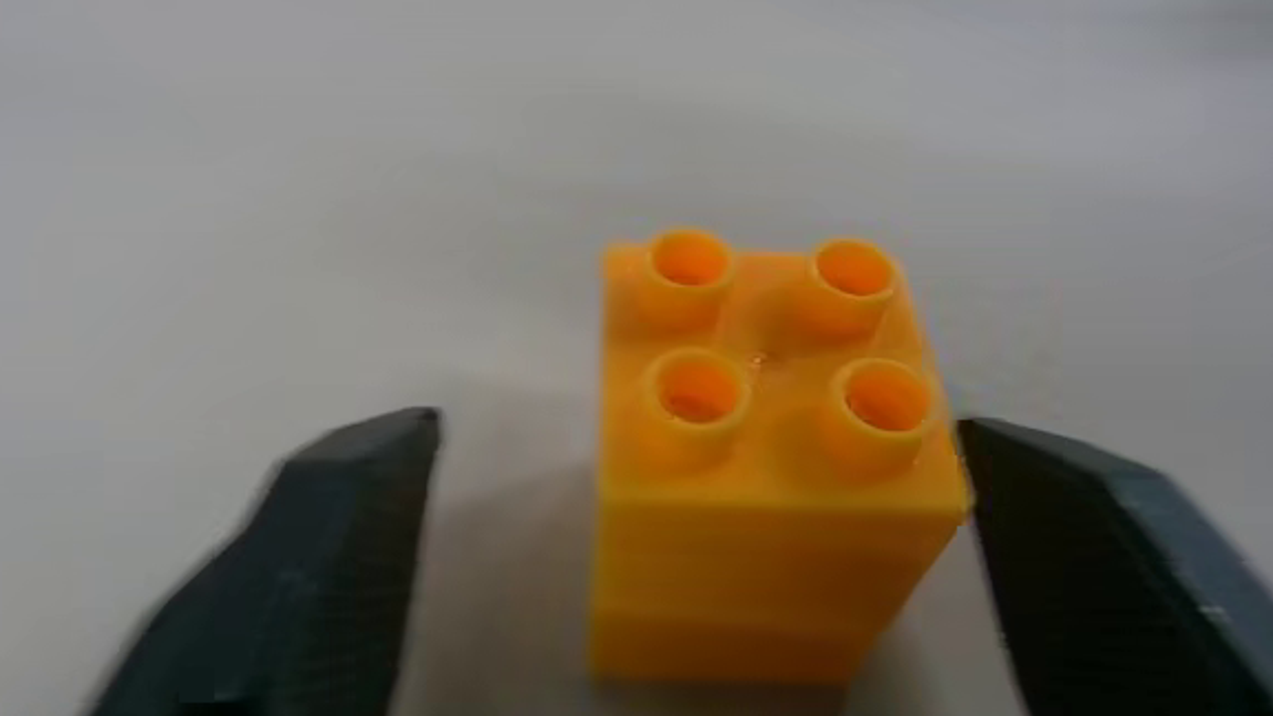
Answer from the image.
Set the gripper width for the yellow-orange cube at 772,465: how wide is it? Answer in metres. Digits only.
0.032
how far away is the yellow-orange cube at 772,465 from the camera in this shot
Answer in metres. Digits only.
0.079
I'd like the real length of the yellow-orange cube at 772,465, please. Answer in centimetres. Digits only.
4.8
